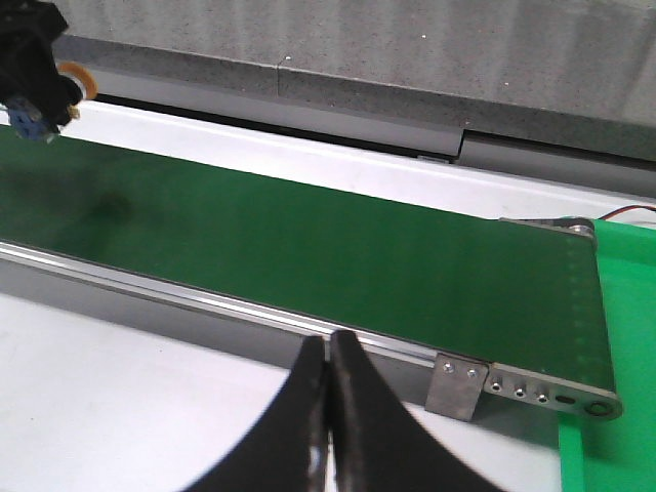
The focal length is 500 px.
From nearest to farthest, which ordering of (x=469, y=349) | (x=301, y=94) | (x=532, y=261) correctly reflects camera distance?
1. (x=469, y=349)
2. (x=532, y=261)
3. (x=301, y=94)

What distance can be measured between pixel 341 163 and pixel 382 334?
321mm

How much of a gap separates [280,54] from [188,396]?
0.420m

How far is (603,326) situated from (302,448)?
1.145 ft

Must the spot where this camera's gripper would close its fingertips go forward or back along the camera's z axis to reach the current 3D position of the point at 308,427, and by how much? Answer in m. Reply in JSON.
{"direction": "back", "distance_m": 0.041}

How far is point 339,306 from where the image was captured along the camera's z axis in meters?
0.364

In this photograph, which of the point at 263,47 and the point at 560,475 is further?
the point at 263,47

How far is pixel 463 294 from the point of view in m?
0.375

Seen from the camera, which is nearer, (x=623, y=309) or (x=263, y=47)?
(x=623, y=309)

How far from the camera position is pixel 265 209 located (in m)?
0.441

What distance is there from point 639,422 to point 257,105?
510 mm

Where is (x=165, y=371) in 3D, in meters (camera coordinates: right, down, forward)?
(-0.125, 0.108, 0.400)

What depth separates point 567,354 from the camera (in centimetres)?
33.8

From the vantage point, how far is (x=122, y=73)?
654mm

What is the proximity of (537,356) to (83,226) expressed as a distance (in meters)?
0.359

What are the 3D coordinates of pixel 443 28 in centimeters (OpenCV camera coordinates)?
(16.4, -28.5, 70.4)

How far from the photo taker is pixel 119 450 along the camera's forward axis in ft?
1.156

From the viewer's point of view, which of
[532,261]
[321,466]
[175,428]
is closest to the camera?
[321,466]

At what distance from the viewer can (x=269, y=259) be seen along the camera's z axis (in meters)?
0.397

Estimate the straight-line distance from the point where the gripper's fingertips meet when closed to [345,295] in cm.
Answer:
25.6

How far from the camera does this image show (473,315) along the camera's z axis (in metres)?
0.361

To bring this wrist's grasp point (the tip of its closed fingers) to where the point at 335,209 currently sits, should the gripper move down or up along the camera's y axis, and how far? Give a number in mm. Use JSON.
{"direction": "up", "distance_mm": 54}

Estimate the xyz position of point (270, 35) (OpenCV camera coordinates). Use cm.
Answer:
(-7.2, -26.1, 66.8)

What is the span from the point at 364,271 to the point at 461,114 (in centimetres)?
26.9

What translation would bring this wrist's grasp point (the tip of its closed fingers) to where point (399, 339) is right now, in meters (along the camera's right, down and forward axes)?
(0.048, 0.040, 0.228)

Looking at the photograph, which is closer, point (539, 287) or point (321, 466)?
point (321, 466)

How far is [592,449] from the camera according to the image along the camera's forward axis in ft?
1.171
